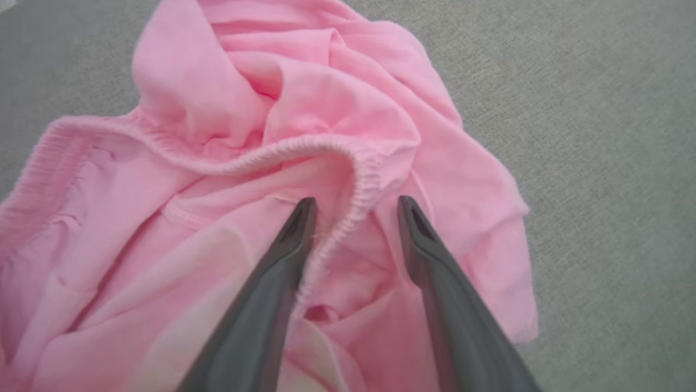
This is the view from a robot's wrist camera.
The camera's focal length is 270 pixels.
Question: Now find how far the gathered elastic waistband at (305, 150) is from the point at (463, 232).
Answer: ~2.8 inches.

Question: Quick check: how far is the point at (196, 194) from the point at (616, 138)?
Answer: ~9.2 inches.

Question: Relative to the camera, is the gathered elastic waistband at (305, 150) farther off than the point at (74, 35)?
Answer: No.

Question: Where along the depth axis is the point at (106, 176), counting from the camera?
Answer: ~4.8 inches.

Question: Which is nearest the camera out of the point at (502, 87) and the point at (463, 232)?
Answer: The point at (463, 232).

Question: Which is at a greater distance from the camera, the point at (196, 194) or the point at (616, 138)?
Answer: The point at (616, 138).

